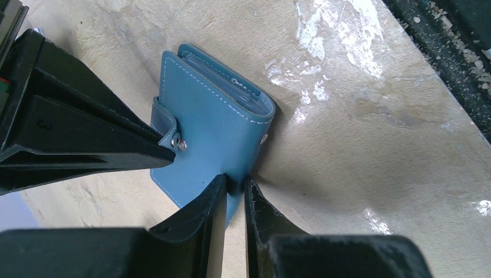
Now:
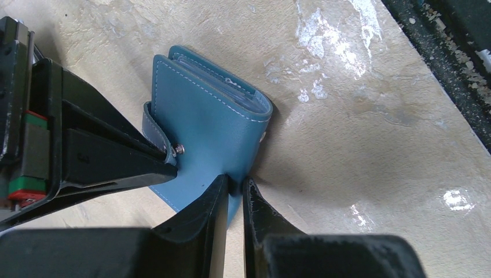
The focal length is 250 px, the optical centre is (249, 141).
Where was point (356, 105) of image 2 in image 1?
[359, 107]
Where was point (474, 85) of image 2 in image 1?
[484, 85]
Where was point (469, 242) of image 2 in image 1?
[480, 251]
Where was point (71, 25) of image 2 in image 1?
[86, 32]
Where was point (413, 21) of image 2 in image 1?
[417, 20]
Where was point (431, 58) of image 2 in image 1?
[438, 58]
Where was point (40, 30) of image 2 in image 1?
[59, 38]
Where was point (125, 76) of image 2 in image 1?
[135, 80]
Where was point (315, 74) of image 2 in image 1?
[317, 76]
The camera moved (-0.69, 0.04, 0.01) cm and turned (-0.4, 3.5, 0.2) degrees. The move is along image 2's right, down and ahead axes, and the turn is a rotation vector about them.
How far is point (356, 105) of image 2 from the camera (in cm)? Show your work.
In image 1: (359, 107)
Lens distortion: small
With the camera's turn undone = (359, 107) rotated by (0.4, -3.5, -0.2) degrees = (341, 106)
Shift in x = 341 - 356 = -15 px
Pixels from centre = 341 - 249 = 92 px
Depth = (focal length * move right - pixels from centre * move ahead) / shift = (250 * (-0.69) - 92 * 0.01) / (-15) = (-172.5 - 0.92) / (-15) = -173.42 / (-15) = 11.6 cm
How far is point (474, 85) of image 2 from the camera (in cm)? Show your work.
In image 1: (484, 85)
Lens distortion: small
With the camera's turn undone = (484, 85) rotated by (0.4, -3.5, -0.2) degrees = (457, 85)
Shift in x = 457 - 474 = -17 px
Pixels from centre = 457 - 249 = 208 px
Depth = (focal length * move right - pixels from centre * move ahead) / shift = (250 * (-0.69) - 208 * 0.01) / (-17) = (-172.5 - 2.08) / (-17) = -174.58 / (-17) = 10.3 cm
